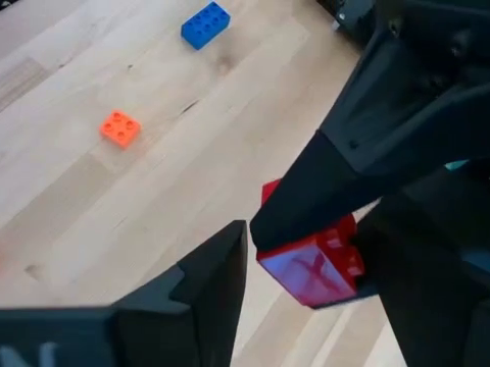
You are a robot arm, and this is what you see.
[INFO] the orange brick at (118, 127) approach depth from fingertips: 11 inches.
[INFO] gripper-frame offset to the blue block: Left: 4 inches / up: 4 inches / forward: 15 inches.
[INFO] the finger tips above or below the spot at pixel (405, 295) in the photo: Above.
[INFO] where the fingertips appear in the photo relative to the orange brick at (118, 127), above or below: Below.
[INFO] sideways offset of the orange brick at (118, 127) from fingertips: Left: 7 inches.
